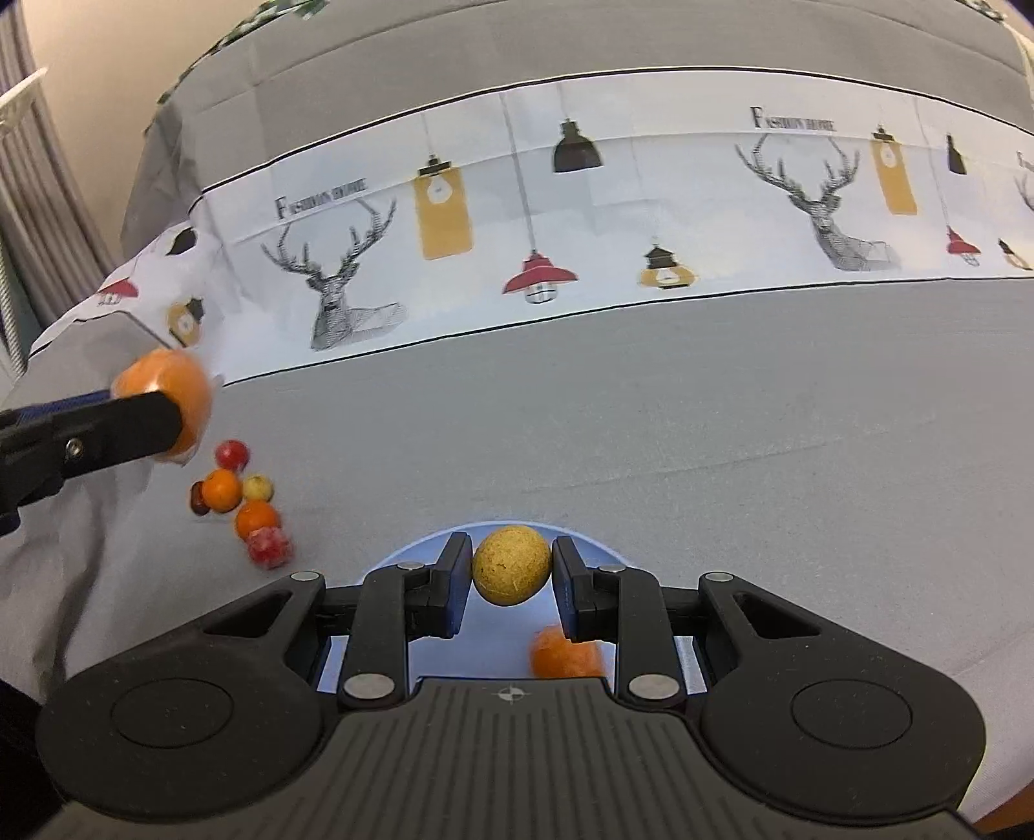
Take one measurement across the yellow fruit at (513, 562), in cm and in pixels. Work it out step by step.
Physical size ≈ 2.4 cm
Edge pixels: (477, 591), (544, 540)
Size in pixels = √((544 − 477)² + (591 − 540)²) = 84 px
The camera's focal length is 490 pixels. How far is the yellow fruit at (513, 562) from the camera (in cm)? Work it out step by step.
Distance from the camera = focal length × physical size ÷ size in pixels = 490 × 2.4 ÷ 84 = 14.0 cm
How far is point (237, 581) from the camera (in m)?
0.315
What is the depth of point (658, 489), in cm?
30.8
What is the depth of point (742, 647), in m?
0.062
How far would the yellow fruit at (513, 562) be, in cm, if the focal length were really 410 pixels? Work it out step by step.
Distance from the camera = focal length × physical size ÷ size in pixels = 410 × 2.4 ÷ 84 = 11.7 cm
